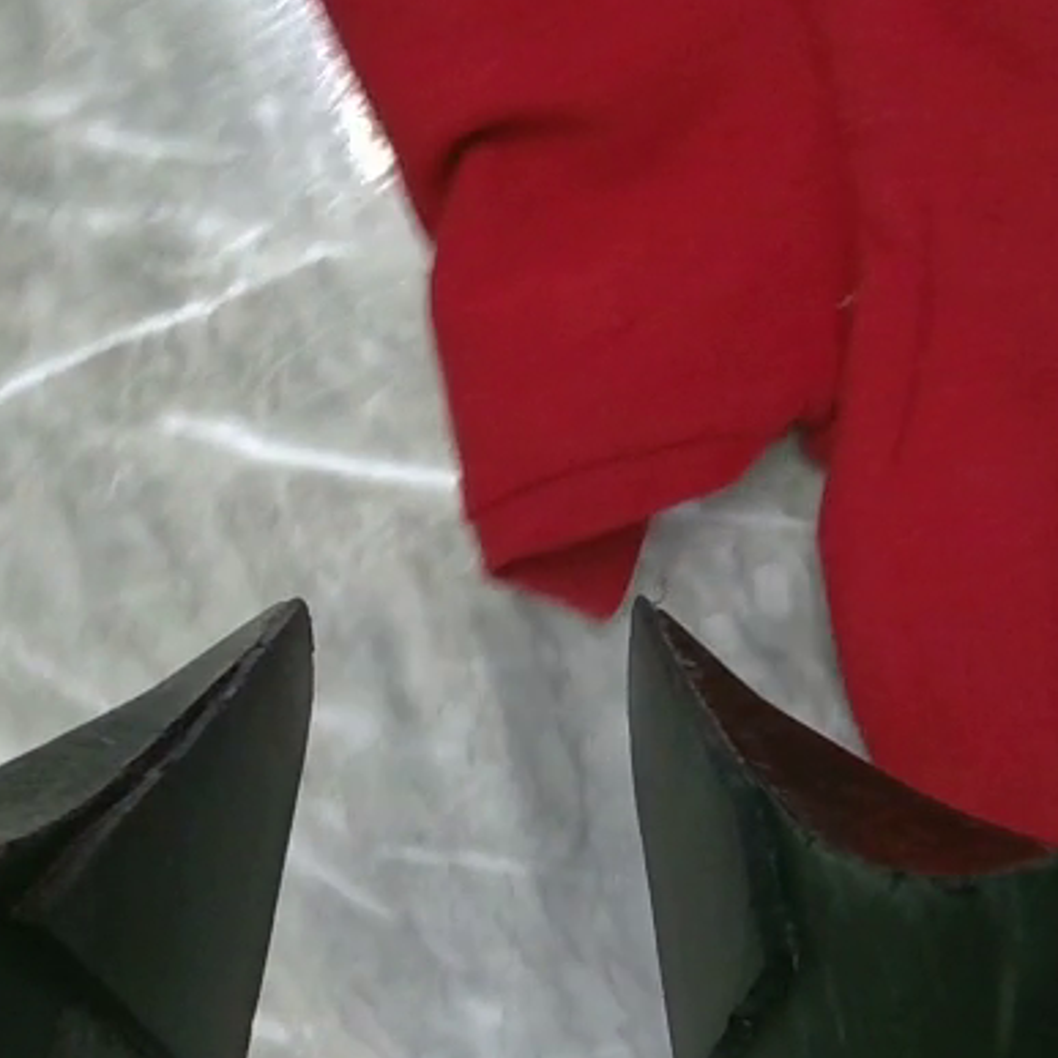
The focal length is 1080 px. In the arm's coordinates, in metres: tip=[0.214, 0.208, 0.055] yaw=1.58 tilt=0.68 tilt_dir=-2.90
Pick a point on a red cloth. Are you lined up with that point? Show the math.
Red cloth: pixel (952, 148)
Going straight down, the gripper lands at: (505, 573)
Error right in the picture ≈ 0.067 m
Error up in the picture ≈ 0.066 m
Picture right, in the arm's axes = (cos(yaw), sin(yaw)) = (cos(1.58), sin(1.58)) = (-0.009, 1.000)
Picture up, in the arm's axes = (-sin(yaw), cos(yaw)) = (-1.000, -0.009)
Move = error right × picture right + error up × picture up = 0.067 × (-0.009, 1.000) + 0.066 × (-1.000, -0.009) = (-0.067, 0.066) m
Target = tip + move = (0.214, 0.208) + (-0.067, 0.066) = (0.147, 0.274) m
Distance to move = √((-0.067)² + 0.066²) = 0.094 m
Lined up (within 0.02 m)? 0.094 ≥ 0.02, so no
